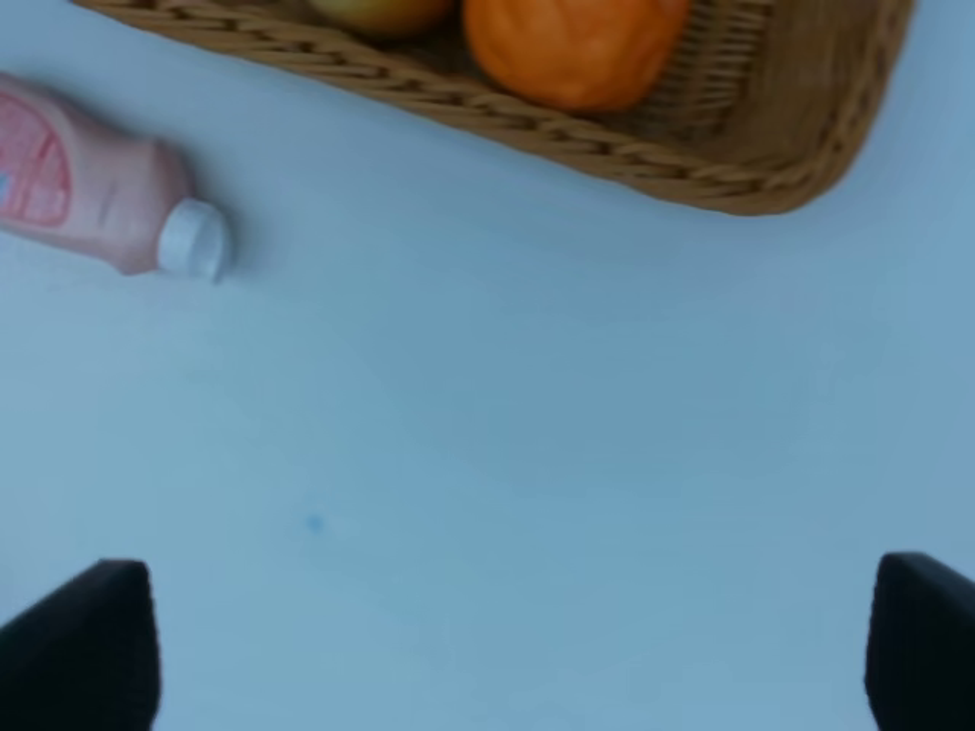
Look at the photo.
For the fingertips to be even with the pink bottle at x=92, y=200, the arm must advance 22.9 centimeters.
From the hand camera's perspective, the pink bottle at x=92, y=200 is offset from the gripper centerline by 0.5 centimeters up.
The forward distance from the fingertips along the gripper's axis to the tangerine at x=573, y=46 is 19.7 centimeters.
